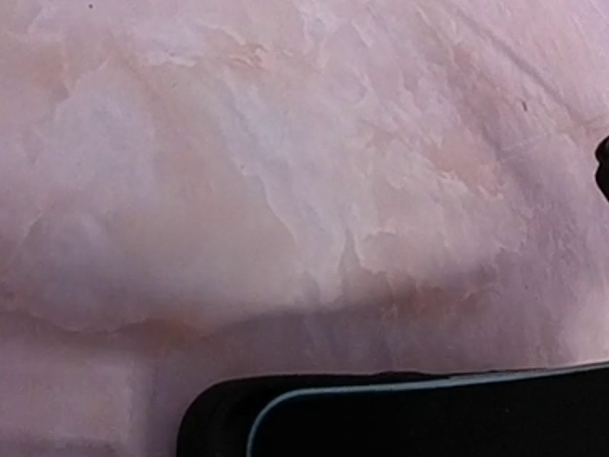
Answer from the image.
Input: Which is nearer in depth, point (190, 268) or point (465, 239)? Reply in plain English.
Output: That's point (190, 268).
Input: Camera-to-point (93, 347) range? Reply in plain English.
Output: Looks like 9.8 cm.
Input: i need the depth for point (344, 308)
Reply in plain English.
Output: About 14.5 cm from the camera.
Input: which is deeper point (149, 127) or point (441, 185)
Reply in plain English.
Output: I'd go with point (441, 185).
Input: Need depth of point (327, 38) from the camera. Reply in plain English.
Output: It's roughly 17.0 cm from the lens.
